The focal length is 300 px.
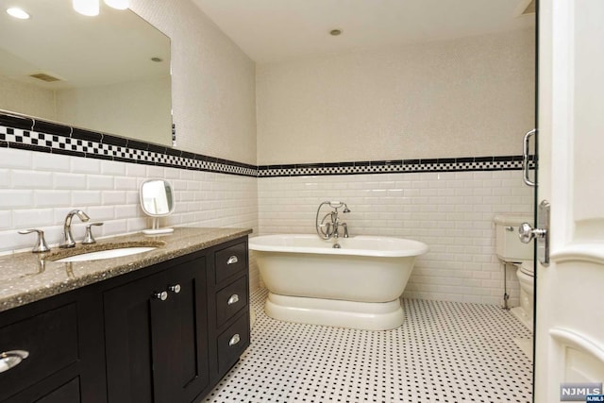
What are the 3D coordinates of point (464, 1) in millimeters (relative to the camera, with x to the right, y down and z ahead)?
(1294, -1590, 2354)

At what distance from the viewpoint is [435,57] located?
2.96 m

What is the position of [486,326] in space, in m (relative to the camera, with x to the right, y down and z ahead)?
(1.51, 1.02, 2.43)

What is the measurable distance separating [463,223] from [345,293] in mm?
1455

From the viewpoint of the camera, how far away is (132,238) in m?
1.63

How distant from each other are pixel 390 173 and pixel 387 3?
1507mm

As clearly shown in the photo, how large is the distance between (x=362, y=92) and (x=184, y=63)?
5.91 ft

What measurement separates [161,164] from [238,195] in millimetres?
1098

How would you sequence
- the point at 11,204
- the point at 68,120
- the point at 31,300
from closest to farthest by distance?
1. the point at 31,300
2. the point at 11,204
3. the point at 68,120

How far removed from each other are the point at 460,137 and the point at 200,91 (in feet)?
8.08

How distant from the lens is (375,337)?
2266 mm

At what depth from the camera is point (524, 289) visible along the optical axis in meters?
2.38

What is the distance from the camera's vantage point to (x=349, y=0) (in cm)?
233

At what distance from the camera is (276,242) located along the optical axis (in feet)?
10.0

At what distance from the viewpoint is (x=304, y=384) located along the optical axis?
1715 mm

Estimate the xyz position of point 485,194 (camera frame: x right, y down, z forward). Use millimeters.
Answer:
(1793, -65, 2893)

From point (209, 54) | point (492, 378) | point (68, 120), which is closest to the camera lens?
point (68, 120)

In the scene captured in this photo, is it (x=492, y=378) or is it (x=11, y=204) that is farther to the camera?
(x=492, y=378)

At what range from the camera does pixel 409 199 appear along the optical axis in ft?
10.1

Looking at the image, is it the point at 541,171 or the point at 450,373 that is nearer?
the point at 541,171

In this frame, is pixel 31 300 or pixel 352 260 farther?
pixel 352 260

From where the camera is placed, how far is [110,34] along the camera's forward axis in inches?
66.0

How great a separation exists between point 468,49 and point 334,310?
9.12 feet
